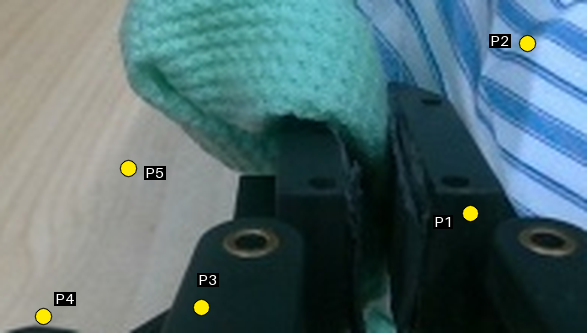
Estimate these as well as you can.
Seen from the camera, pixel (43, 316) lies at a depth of 18.6 centimetres.
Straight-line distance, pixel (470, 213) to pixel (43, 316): 14.6 centimetres.
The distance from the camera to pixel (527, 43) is 12.7 centimetres.
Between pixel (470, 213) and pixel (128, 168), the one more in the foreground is pixel (470, 213).
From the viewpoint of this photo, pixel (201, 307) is 6.5 centimetres away.
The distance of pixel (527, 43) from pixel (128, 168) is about 12.6 centimetres.
